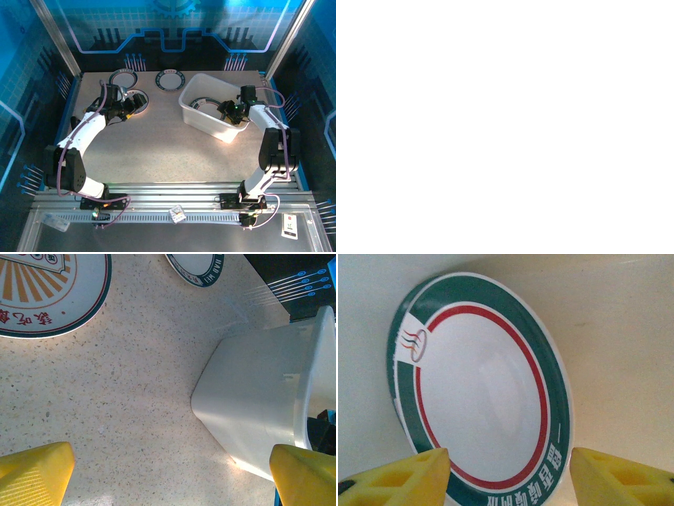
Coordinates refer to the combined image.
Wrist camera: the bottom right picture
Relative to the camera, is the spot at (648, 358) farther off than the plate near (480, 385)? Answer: No
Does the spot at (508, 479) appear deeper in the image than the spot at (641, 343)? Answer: Yes
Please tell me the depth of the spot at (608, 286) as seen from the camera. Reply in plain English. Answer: It's about 130 millimeters away.
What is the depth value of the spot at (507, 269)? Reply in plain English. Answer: About 166 millimeters from the camera.
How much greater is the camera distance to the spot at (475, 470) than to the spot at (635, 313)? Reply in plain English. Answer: Roughly 55 millimeters farther from the camera.
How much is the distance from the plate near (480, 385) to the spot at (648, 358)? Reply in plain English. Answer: Roughly 122 millimeters in a straight line.
